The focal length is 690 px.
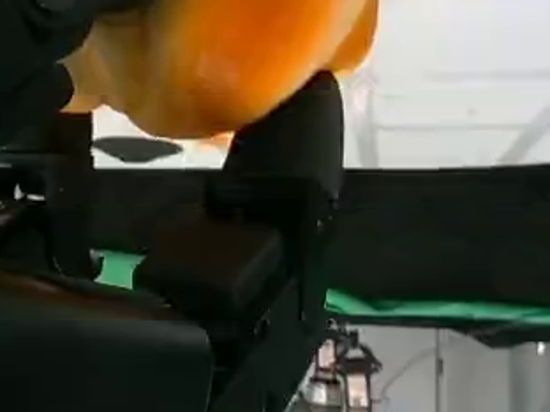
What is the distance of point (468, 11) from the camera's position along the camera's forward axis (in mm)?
215

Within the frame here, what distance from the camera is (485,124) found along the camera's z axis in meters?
0.364

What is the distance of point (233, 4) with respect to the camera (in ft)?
0.372

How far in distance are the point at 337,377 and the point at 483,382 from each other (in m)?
0.505

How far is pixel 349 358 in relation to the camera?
1.374m

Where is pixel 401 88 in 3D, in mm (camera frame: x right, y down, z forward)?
(55, -52, 306)

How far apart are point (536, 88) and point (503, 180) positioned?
19.04 inches

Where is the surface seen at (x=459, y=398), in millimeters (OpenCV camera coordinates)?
(440, 464, 1744)

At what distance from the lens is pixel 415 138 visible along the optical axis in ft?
1.335

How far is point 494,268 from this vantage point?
2.535 feet

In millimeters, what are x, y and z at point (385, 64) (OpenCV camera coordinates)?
(43, -56, 273)

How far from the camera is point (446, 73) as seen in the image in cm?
28.0

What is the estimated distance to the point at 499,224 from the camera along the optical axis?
0.763 meters

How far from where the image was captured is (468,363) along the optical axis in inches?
68.35
